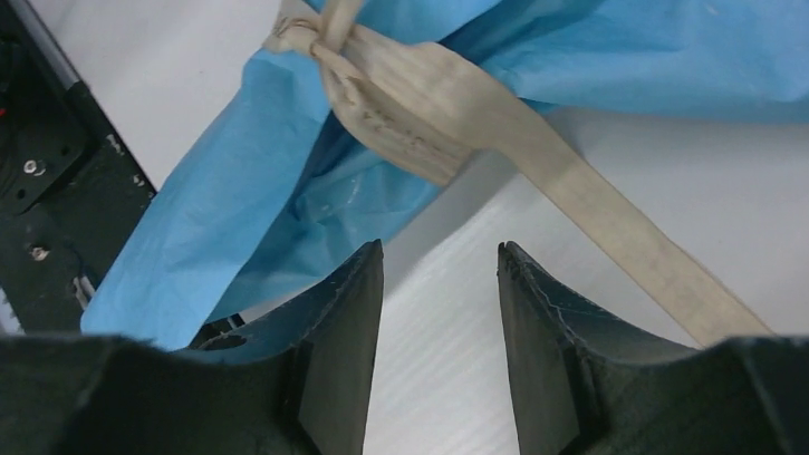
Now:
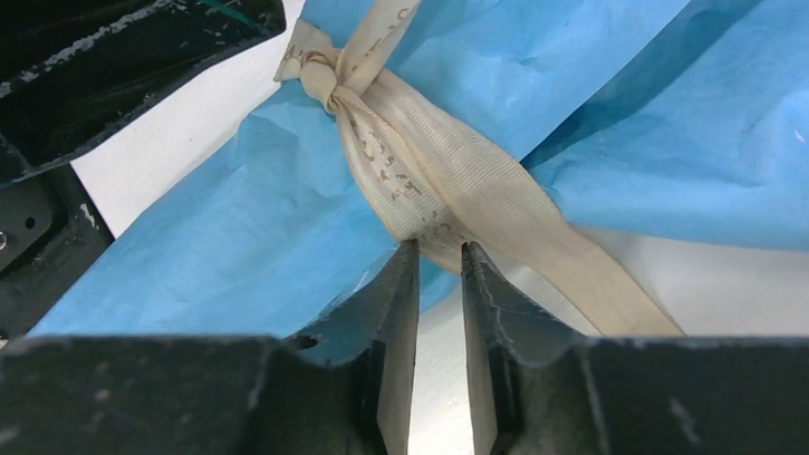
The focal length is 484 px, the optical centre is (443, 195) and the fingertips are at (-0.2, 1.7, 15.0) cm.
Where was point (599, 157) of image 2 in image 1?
[551, 46]
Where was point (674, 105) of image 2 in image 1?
[613, 4]
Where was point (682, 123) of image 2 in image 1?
[619, 16]
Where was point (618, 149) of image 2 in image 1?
[567, 39]
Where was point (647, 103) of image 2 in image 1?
[594, 10]
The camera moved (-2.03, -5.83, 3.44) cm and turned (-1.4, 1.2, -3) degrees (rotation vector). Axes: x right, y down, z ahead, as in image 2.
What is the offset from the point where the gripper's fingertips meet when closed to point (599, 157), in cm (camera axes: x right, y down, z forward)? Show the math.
Same point in image 1: (551, 46)
Lens distortion: small
With the camera's turn undone = (551, 46) rotated by (1.4, -1.2, 3) degrees = (549, 39)
Parallax in y = 39 − 157 = -118 px
Pixels from centre = 39 − 195 = -156 px
Depth = (focal length × move down − pixels from centre × move ahead) ÷ parallax = (484 × (-5.83) − (-156) × 3.44) ÷ (-118) = (-2821.72 − (-536.64)) ÷ (-118) = -2285.08 ÷ (-118) = 19.4 cm
Right of the camera = (x − centre x) × depth ÷ focal length = (599 − 443) × 19.4 ÷ 484 = 6.3 cm
Down from the camera = (y − centre y) × depth ÷ focal length = (157 − 195) × 19.4 ÷ 484 = -1.5 cm
From the fingertips = (right, down, depth) − fingertips = (6.3, -1.5, 19.4) − (-0.2, 1.7, 15.0) = (6.5, -3.2, 4.4) cm
Between the fingers? no
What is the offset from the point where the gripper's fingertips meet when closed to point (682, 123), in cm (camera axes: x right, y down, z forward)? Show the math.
Same point in image 1: (619, 16)
Lens distortion: small
With the camera's turn undone = (619, 16) rotated by (1.4, -1.2, 3) degrees = (619, 13)
Parallax in y = 13 − 123 = -110 px
Pixels from centre = 13 − 195 = -182 px
Depth = (focal length × move down − pixels from centre × move ahead) ÷ parallax = (484 × (-5.83) − (-182) × 3.44) ÷ (-110) = (-2821.72 − (-626.08)) ÷ (-110) = -2195.64 ÷ (-110) = 20.0 cm
Right of the camera = (x − centre x) × depth ÷ focal length = (682 − 443) × 20.0 ÷ 484 = 9.9 cm
Down from the camera = (y − centre y) × depth ÷ focal length = (123 − 195) × 20.0 ÷ 484 = -3.0 cm
From the fingertips = (right, down, depth) − fingertips = (9.9, -3.0, 20.0) − (-0.2, 1.7, 15.0) = (10.1, -4.7, 5.0) cm
Between the fingers? no
